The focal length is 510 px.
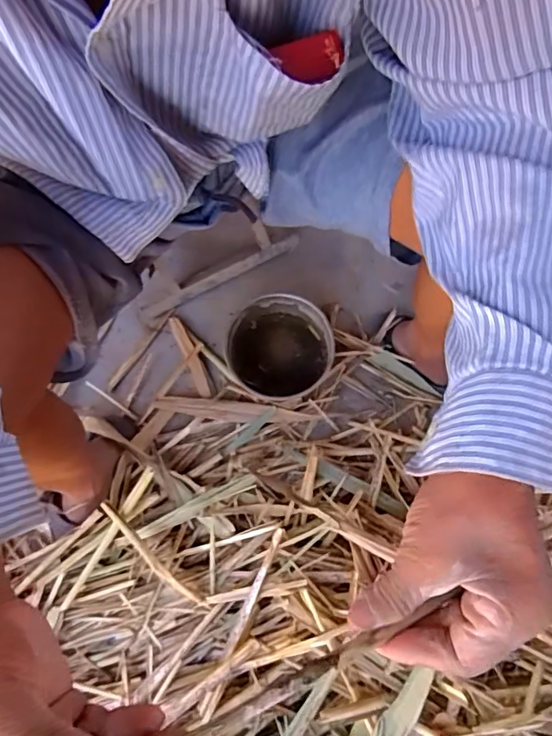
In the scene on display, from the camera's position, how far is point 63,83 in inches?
10.61

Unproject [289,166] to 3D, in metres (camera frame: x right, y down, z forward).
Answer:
(0.013, -0.191, 0.480)

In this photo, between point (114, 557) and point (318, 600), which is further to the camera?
point (114, 557)

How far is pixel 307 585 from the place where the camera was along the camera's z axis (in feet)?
2.095

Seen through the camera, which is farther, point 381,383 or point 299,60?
point 381,383

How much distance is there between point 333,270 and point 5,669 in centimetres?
74.1

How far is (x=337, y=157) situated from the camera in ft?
1.504

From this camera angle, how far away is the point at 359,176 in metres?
0.452

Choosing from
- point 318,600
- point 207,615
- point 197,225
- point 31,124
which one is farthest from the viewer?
point 207,615

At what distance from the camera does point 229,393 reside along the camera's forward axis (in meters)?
0.805

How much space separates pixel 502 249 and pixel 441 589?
18.5 centimetres

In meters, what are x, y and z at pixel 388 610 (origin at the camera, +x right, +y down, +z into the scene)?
(0.058, 0.125, 0.261)

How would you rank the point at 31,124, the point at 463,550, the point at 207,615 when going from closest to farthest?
the point at 463,550 → the point at 31,124 → the point at 207,615

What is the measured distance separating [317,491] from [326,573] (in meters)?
0.120

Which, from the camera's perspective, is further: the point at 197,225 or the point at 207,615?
the point at 207,615

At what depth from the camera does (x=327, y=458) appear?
0.753 metres

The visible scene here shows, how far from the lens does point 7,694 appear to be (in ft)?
0.689

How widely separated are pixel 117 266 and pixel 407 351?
46.4 cm

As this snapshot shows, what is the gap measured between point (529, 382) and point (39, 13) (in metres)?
0.298

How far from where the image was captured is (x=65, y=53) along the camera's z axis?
25.7 centimetres

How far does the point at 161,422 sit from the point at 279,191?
434mm

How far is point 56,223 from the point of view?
43.7 centimetres

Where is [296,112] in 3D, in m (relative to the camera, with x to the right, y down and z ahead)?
(0.014, -0.178, 0.352)
